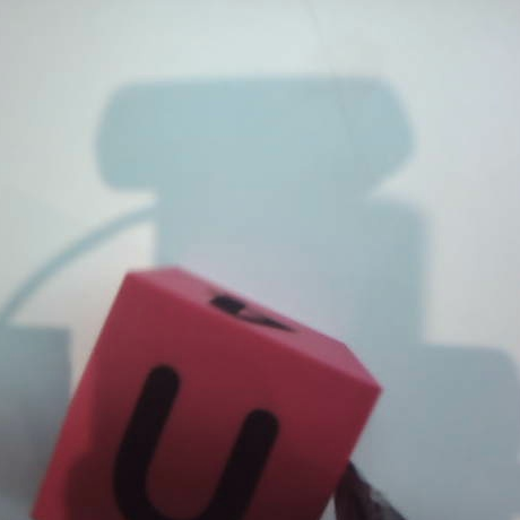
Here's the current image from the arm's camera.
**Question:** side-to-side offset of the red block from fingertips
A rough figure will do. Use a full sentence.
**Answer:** The lateral shift required before the jaws line up with the red block is 12 mm to the right.

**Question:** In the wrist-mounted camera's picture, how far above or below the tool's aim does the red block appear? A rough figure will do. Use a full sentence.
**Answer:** Relative to where the jaws point in the wrist view, the red block is 13 mm up.

